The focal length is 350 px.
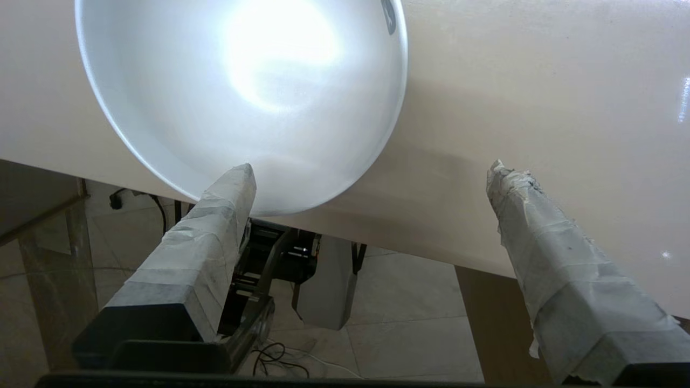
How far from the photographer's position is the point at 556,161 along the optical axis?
0.18 m

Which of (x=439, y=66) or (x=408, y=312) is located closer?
(x=439, y=66)

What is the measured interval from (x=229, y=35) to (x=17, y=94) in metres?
0.14

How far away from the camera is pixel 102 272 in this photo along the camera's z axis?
5.141 ft

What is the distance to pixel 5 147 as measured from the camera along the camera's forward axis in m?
0.21

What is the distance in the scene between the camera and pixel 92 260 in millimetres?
1540

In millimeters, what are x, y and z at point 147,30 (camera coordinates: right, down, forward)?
(-80, -65, 137)

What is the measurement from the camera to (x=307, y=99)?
0.17 metres

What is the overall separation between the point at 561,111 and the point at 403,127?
7.8 centimetres

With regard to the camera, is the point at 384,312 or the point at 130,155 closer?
the point at 130,155

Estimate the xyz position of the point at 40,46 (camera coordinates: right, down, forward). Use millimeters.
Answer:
(-167, -81, 187)

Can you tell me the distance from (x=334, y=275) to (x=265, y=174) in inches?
37.17

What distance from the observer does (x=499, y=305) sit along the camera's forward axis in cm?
58.7

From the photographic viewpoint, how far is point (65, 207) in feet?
4.14

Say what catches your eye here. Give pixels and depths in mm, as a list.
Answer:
- dish (242, 97): 172 mm

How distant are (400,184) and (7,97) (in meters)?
0.23

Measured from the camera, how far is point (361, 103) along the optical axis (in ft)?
0.52
